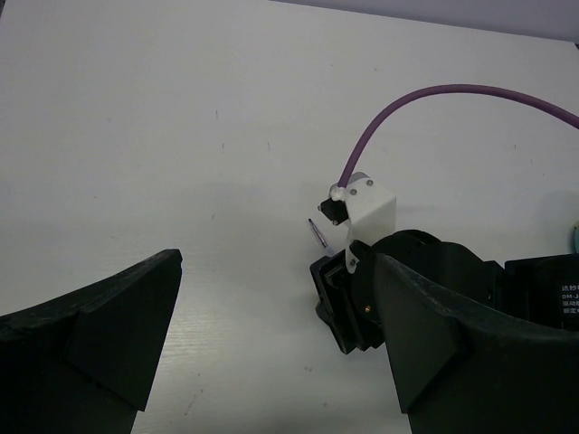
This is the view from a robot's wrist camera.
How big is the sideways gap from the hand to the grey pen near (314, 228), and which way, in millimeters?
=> 36 millimeters to the right
